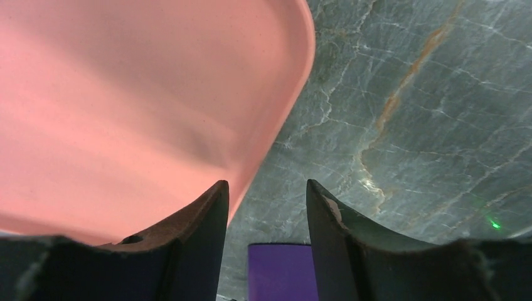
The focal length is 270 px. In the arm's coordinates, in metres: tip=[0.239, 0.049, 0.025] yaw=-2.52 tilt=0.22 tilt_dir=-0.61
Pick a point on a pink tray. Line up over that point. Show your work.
Pink tray: at (152, 86)
Going straight down, the gripper lands at: (269, 163)
Offset right in the picture ≈ -0.056 m
Offset up in the picture ≈ 0.050 m
Picture right, in the arm's axes = (cos(yaw), sin(yaw)) = (cos(-2.52), sin(-2.52)) = (-0.813, -0.582)
Picture up, in the arm's axes = (-sin(yaw), cos(yaw)) = (0.582, -0.813)
Move = offset right · picture right + offset up · picture up = -0.056 · (-0.813, -0.582) + 0.050 · (0.582, -0.813) = (0.075, -0.008) m
New position = tip + move = (0.239, 0.049) + (0.075, -0.008) = (0.314, 0.041) m
Distance to move = √(0.075² + (-0.008)²) = 0.075 m
Lined up to begin with (within 0.02 m)? 0.075 ≥ 0.02, so no
